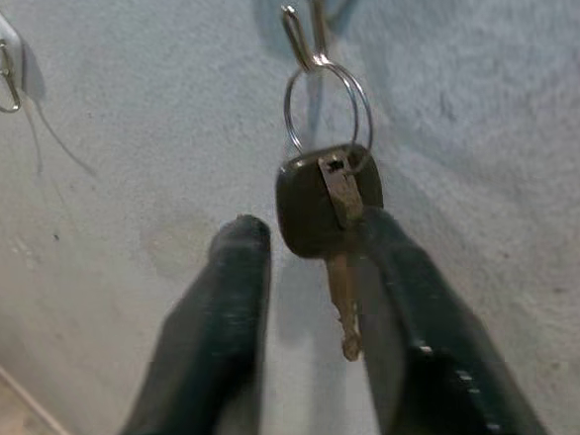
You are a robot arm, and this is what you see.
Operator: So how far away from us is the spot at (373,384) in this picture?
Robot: The depth is 8 cm.
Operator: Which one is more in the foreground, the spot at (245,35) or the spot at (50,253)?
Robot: the spot at (245,35)
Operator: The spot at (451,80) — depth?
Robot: Roughly 9 cm.
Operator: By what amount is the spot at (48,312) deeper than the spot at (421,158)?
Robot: Looks like 35 cm.
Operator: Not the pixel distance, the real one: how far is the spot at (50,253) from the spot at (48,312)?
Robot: About 15 cm.
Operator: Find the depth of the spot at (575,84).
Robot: 8 cm or so.
